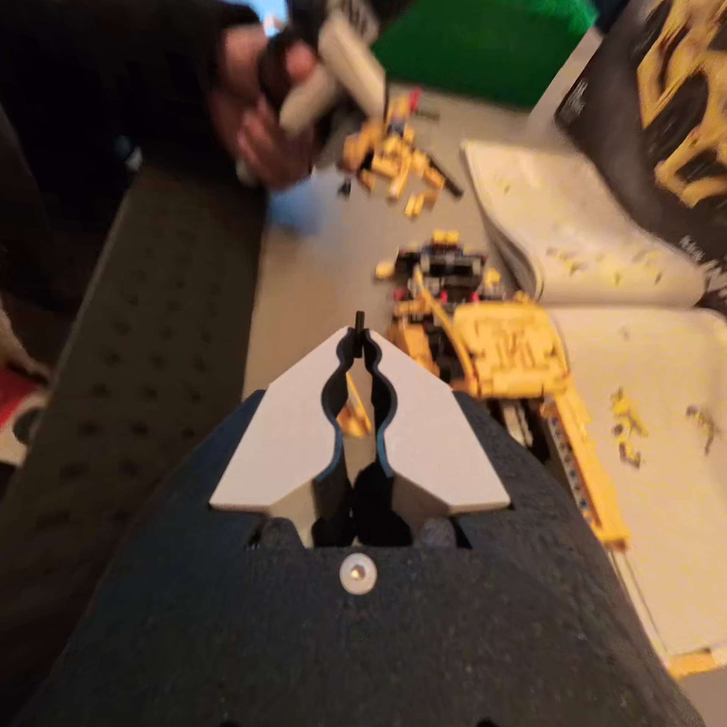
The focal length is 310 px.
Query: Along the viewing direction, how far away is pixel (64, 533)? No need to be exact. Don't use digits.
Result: Fifteen centimetres
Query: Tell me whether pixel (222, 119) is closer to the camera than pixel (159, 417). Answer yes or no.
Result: No
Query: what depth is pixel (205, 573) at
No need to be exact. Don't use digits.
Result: Five centimetres
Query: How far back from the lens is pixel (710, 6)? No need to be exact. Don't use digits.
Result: Thirty-one centimetres
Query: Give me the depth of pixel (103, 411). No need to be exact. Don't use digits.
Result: Seventeen centimetres
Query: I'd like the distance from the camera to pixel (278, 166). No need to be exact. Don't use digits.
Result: Twenty-four centimetres
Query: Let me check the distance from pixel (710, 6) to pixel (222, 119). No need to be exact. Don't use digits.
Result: Forty-nine centimetres
